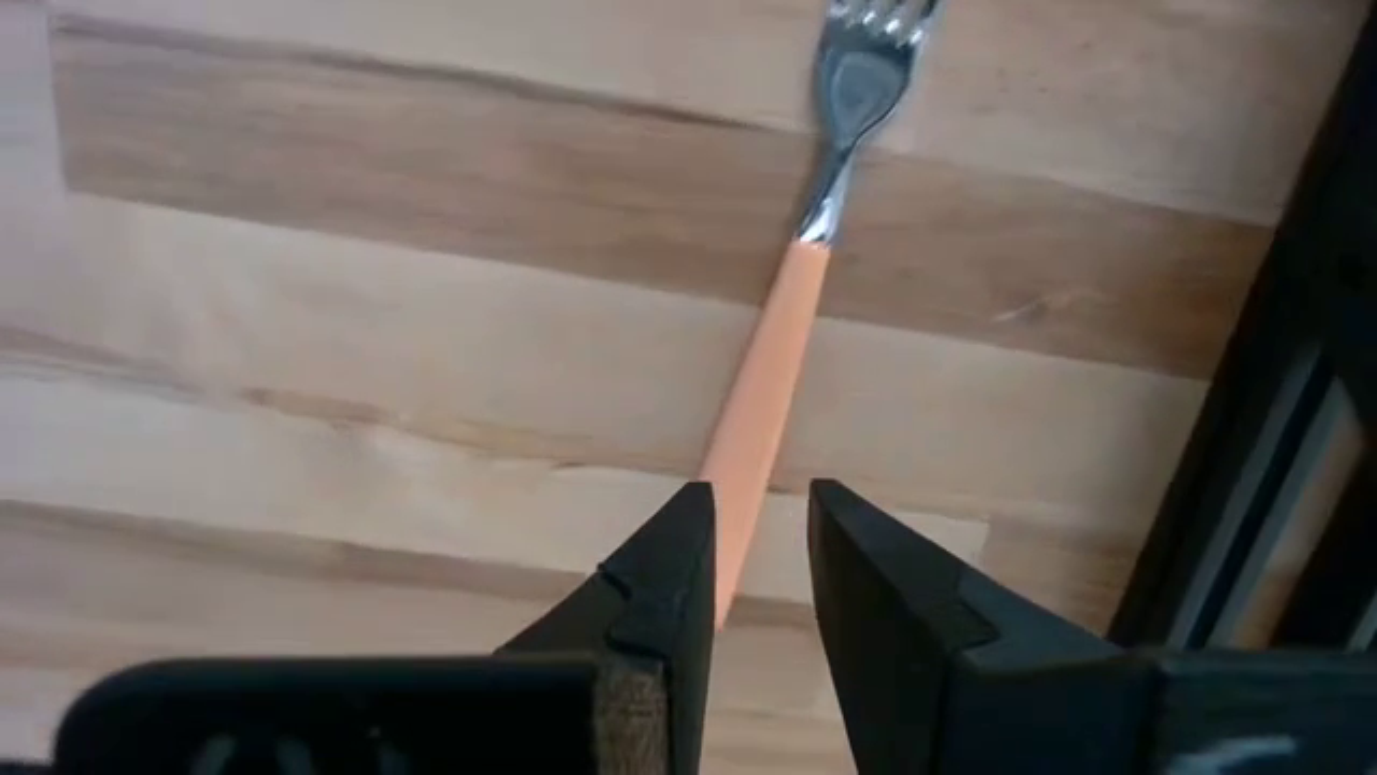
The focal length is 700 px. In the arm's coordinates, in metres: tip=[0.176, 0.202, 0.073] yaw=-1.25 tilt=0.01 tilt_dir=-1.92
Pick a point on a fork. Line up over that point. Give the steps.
Fork: pixel (777, 343)
Going straight down, the gripper lands at: (739, 340)
Gap right in the picture: about 0.010 m
Gap up in the picture: about 0.000 m
Picture right, in the arm's axes = (cos(yaw), sin(yaw)) = (cos(-1.25), sin(-1.25)) = (0.315, -0.949)
Picture up, in the arm's axes = (-sin(yaw), cos(yaw)) = (0.949, 0.315)
Move = gap right * picture right + gap up * picture up = 0.010 * (0.315, -0.949) + 0.000 * (0.949, 0.315) = (0.003, -0.009) m
Target = tip + move = (0.176, 0.202) + (0.003, -0.009) = (0.179, 0.193) m
Distance to move = sqrt(0.003^2 + (-0.009)^2) = 0.009 m
Lined up before moving (within 0.02 m)? 0.009 < 0.02, so yes
